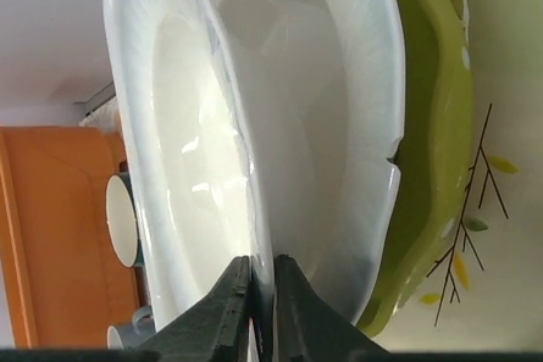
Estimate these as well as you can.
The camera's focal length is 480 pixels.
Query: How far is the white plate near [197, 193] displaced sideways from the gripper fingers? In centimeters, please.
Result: left: 3.5 centimeters
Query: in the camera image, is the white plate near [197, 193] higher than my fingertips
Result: yes
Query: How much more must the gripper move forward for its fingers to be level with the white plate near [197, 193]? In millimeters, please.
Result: 77 millimeters
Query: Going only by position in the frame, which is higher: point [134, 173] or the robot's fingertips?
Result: point [134, 173]
